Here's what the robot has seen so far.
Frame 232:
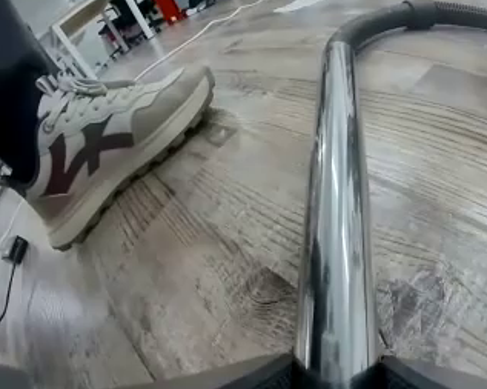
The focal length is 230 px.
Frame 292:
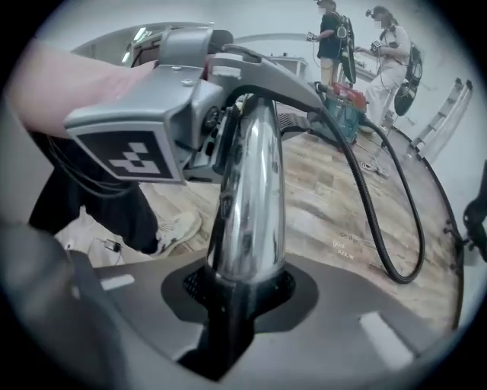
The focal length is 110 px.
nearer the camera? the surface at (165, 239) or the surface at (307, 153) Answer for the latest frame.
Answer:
the surface at (165, 239)
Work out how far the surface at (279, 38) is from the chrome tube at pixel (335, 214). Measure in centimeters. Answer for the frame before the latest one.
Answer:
42.2 cm
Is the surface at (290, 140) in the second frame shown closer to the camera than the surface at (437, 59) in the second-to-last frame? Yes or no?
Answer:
no
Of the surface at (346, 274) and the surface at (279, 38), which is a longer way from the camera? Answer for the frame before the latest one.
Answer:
the surface at (279, 38)
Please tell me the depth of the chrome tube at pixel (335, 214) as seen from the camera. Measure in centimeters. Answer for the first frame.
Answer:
11.6 cm
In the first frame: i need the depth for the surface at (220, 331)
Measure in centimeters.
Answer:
12.5 cm
